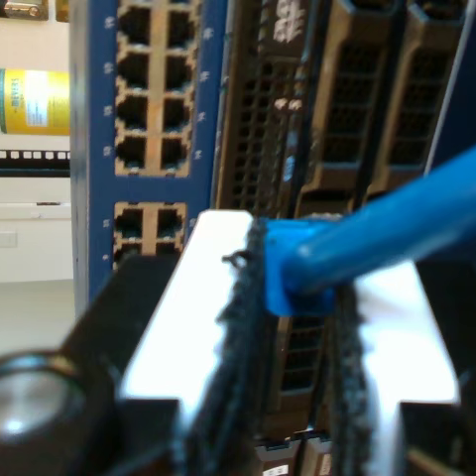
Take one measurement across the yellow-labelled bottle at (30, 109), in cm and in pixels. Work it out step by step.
Real size ≈ 6.3 cm
Endpoints: (30, 70), (30, 134)
Apparent size = 134 - 70 = 64 px
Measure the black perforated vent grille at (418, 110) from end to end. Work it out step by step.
Real size ≈ 4.2 cm
Endpoints: (406, 165), (433, 51)
Apparent size = sqrt((433 - 406)^2 + (165 - 51)^2) = 117 px
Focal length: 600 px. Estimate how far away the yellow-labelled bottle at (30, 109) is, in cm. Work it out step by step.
Depth = focal length * real size / apparent size = 600 * 6.3 / 64 = 59.1 cm
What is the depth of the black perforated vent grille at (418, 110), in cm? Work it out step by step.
Depth = focal length * real size / apparent size = 600 * 4.2 / 117 = 21.5 cm
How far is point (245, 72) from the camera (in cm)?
20.0
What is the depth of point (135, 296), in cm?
8.0
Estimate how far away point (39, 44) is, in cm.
226.1
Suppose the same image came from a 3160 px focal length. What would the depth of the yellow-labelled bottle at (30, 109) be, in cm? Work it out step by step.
Depth = focal length * real size / apparent size = 3160 * 6.3 / 64 = 311.1 cm
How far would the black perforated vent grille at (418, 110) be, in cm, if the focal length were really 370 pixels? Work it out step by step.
Depth = focal length * real size / apparent size = 370 * 4.2 / 117 = 13.3 cm
